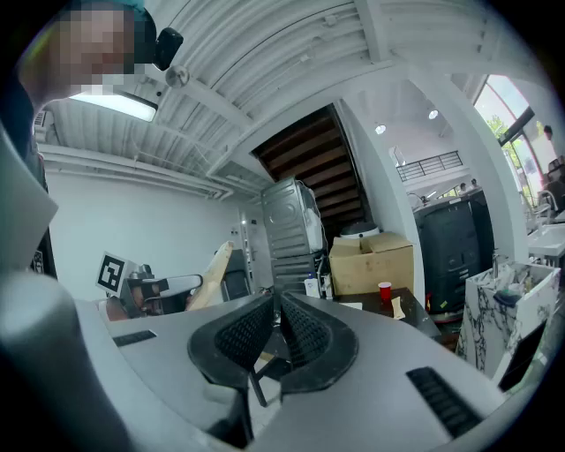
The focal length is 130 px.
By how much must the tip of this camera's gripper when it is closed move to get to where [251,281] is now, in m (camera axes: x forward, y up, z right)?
(2.631, -1.151, -0.676)

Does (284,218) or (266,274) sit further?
(266,274)

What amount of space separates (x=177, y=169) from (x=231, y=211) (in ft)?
4.541

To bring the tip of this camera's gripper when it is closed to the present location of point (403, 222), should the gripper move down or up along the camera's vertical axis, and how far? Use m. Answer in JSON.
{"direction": "up", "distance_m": 0.082}

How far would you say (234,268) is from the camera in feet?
7.579

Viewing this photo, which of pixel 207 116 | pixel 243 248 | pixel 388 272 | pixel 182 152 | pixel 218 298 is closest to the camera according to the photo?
pixel 388 272

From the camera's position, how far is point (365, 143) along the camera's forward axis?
3.649 feet

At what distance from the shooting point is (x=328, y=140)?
155.4 cm

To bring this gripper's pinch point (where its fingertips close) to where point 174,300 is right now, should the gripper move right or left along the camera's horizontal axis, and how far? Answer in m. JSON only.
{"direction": "left", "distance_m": 0.187}

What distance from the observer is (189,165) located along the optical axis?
6.180 feet

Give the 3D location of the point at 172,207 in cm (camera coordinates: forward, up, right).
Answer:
(190.6, 31.3, -189.7)

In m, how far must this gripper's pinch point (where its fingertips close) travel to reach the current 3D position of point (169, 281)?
0.199

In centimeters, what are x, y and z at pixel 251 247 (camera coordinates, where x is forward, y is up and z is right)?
(297.0, -49.5, -71.6)

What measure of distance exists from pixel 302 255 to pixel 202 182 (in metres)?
1.978

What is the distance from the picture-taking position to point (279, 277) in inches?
54.00

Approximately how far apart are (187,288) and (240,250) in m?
2.506

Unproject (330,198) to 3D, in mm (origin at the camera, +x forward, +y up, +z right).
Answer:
(2394, 523, 904)

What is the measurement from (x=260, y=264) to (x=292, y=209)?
2.105 m

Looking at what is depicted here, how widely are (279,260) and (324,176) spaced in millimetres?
1509

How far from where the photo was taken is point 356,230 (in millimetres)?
1556

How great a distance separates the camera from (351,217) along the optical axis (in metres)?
2.502

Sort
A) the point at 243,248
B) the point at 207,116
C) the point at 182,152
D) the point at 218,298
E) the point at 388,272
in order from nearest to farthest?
the point at 388,272, the point at 207,116, the point at 182,152, the point at 218,298, the point at 243,248

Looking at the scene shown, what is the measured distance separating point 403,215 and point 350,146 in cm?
159.1

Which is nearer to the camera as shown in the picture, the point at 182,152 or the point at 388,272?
the point at 388,272

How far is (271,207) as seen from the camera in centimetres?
146.8

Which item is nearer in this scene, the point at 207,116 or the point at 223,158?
the point at 207,116

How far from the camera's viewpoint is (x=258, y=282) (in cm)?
287.3
